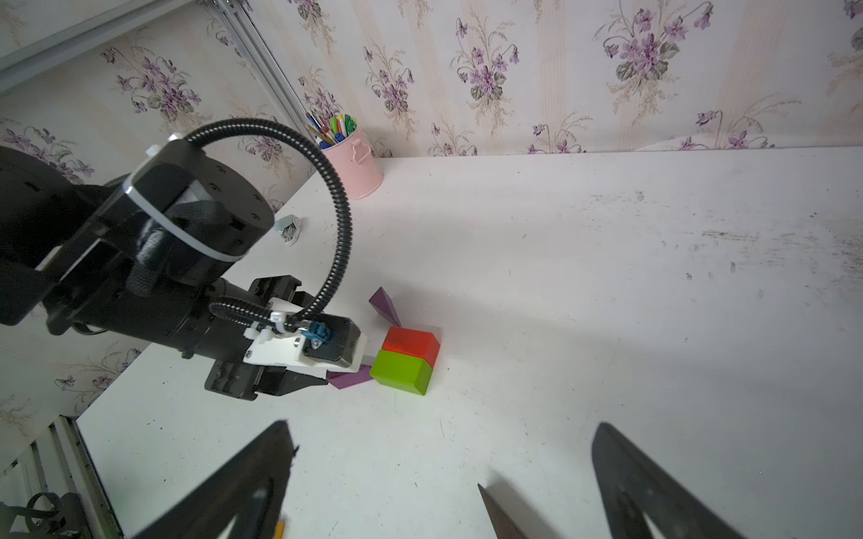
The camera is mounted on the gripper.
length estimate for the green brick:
2.6 inches
